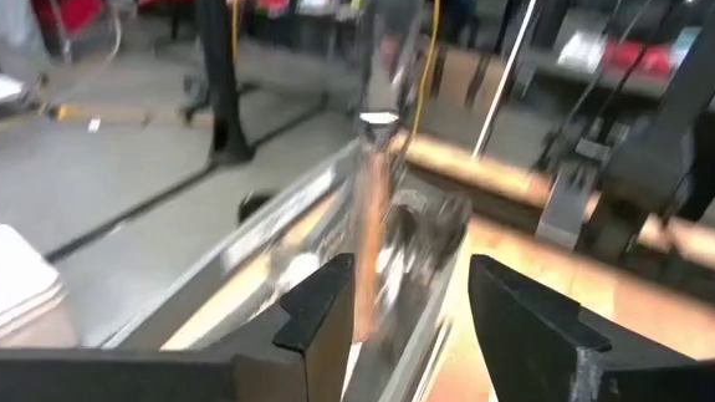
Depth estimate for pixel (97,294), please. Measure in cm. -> 149.5
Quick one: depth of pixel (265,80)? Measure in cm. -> 348.9
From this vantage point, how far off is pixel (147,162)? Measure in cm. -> 228.2
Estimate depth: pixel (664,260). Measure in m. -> 0.517
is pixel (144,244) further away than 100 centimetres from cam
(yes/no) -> Yes.
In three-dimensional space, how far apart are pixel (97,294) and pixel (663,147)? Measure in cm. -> 172.8
